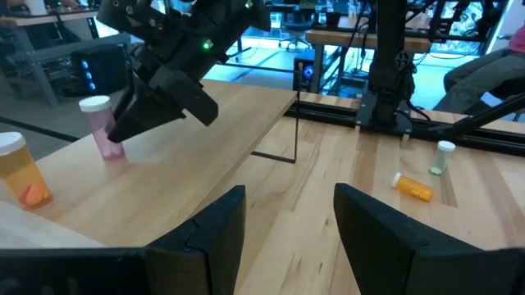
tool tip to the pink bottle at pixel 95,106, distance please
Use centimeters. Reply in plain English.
Distance from the claw tips to the pink bottle at pixel 95,106 is estimated at 23.0 centimeters.
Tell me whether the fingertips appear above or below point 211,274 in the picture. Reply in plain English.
In the picture, the fingertips are above point 211,274.
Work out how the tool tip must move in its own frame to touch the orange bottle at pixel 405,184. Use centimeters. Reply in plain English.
Measured from the fingertips in the gripper's own frame, the orange bottle at pixel 405,184 lies 22.8 centimeters right, 15.5 centimeters down and 30.8 centimeters forward.
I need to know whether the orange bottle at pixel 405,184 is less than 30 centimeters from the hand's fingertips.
no
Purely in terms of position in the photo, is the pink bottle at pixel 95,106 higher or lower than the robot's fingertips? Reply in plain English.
The pink bottle at pixel 95,106 is higher in the photo.
